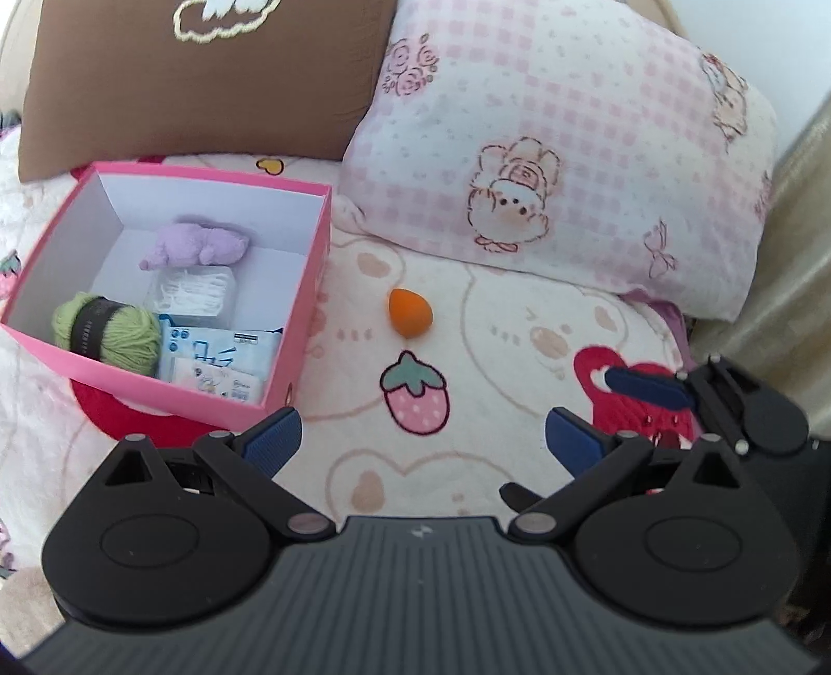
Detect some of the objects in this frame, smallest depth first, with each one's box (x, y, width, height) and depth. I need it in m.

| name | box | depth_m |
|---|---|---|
| green yarn ball | [52, 292, 108, 84] | 0.260 |
| small white packet | [172, 358, 90, 46] | 0.282 |
| blue white wipes packet | [157, 315, 125, 68] | 0.318 |
| purple plush toy | [139, 223, 110, 47] | 0.322 |
| pink box | [0, 163, 331, 268] | 0.324 |
| clear plastic container | [144, 266, 92, 63] | 0.333 |
| orange ball | [388, 288, 45, 51] | 0.371 |
| pink white pillow | [335, 0, 440, 319] | 0.386 |

